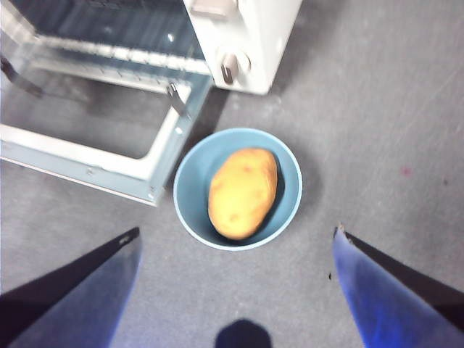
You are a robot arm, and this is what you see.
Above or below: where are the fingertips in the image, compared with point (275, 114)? Below
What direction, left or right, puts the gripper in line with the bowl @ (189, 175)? Left
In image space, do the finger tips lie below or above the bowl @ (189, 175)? Below
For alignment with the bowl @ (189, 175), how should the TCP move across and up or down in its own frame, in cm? Left by 4.9 cm, down by 4.9 cm
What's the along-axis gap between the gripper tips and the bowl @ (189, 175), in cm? 19.3 cm
